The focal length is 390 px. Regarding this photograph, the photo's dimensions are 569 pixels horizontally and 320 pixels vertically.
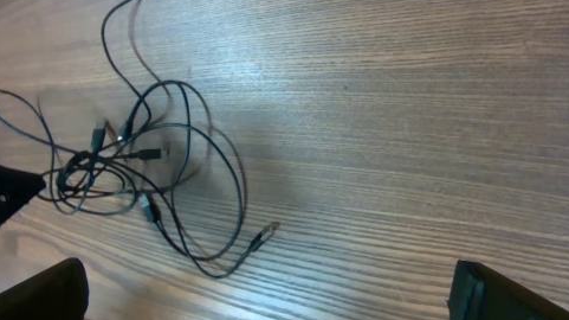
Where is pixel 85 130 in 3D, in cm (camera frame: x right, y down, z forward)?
(-26.2, -3.8, 49.6)

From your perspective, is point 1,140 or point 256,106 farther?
point 1,140

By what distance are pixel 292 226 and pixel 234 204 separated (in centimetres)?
6.8

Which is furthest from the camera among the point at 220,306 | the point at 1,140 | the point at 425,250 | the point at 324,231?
the point at 1,140

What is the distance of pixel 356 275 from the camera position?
34.7 centimetres

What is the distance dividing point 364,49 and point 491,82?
0.318 feet

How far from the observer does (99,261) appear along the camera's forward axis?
523mm

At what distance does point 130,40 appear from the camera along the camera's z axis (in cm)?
43.3

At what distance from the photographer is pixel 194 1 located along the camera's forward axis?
382 mm

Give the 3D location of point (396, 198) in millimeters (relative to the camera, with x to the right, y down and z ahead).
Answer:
(92, 31, 319)

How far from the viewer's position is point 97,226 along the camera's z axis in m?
0.513

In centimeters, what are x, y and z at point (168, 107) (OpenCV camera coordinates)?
(-12.9, -5.9, 42.1)

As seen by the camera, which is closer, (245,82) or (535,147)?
(535,147)

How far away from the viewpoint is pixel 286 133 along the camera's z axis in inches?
14.06

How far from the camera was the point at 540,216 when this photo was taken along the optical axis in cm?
27.4

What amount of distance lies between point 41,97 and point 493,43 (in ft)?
1.840

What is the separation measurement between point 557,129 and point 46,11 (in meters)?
0.589

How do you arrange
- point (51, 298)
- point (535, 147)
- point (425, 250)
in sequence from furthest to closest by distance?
point (425, 250) → point (535, 147) → point (51, 298)

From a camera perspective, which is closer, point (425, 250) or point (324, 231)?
point (425, 250)

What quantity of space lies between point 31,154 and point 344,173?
49.2cm

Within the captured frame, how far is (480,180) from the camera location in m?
0.288

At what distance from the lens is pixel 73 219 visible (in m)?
0.537

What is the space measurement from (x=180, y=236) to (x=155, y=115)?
0.141 meters
